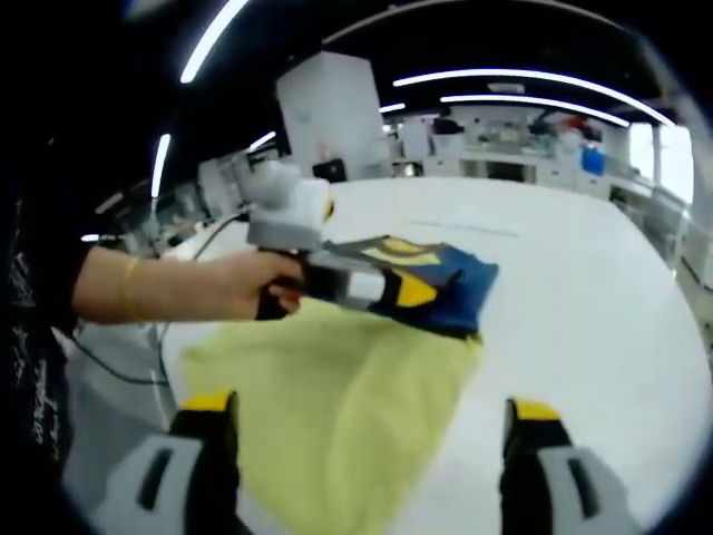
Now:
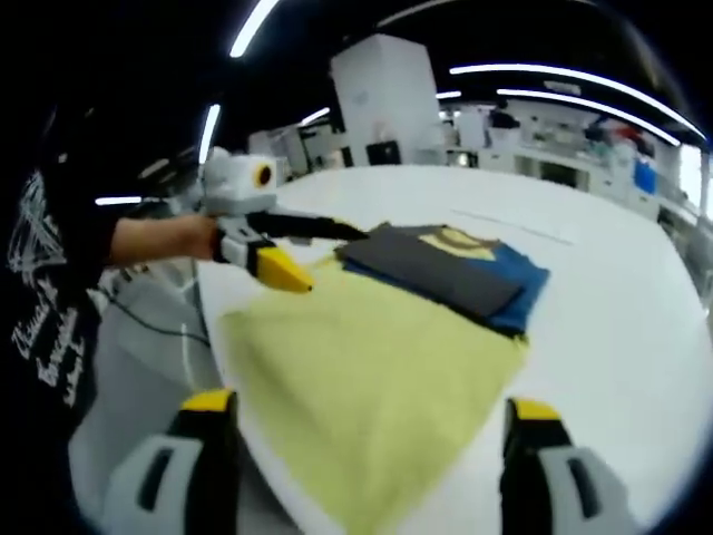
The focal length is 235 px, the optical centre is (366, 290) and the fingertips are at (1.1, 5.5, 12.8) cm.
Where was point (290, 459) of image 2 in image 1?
[257, 487]
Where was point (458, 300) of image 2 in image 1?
[403, 309]
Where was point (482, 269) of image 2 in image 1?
[427, 274]
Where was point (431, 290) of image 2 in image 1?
[376, 303]
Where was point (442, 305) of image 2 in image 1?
[388, 317]
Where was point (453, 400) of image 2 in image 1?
[410, 410]
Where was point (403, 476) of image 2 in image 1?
[370, 490]
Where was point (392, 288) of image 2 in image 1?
[337, 306]
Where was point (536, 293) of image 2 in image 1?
[485, 290]
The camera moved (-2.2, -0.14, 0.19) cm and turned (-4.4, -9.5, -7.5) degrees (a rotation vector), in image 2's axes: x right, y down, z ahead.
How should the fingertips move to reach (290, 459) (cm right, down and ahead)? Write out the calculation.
Same point in image 1: (257, 487)
Lens distortion: too large to triangulate
Depth: about 15.8 cm
Right of the camera: about -6.7 cm
Down from the camera: about 14.8 cm
Offset = (right, down, depth) - fingertips = (-6.7, 14.8, 15.8) - (1.1, 5.5, 12.8) = (-7.8, 9.3, 3.0) cm
Between the fingers? no
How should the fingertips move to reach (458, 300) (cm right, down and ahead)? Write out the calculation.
Same point in image 1: (403, 309)
Lens distortion: too large to triangulate
Depth: about 27.0 cm
Right of the camera: about 11.1 cm
Down from the camera: about 1.2 cm
Offset = (right, down, depth) - fingertips = (11.1, 1.2, 27.0) - (1.1, 5.5, 12.8) = (10.0, -4.3, 14.2) cm
Between the fingers? no
